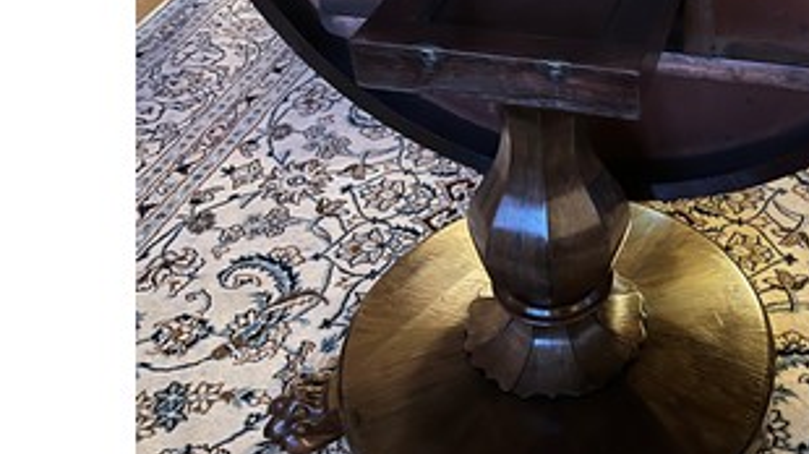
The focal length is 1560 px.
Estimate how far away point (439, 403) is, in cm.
229.0
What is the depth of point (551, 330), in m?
2.292
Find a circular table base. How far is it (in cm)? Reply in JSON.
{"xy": [559, 442], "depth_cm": 222.2}
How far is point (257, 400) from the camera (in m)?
2.492
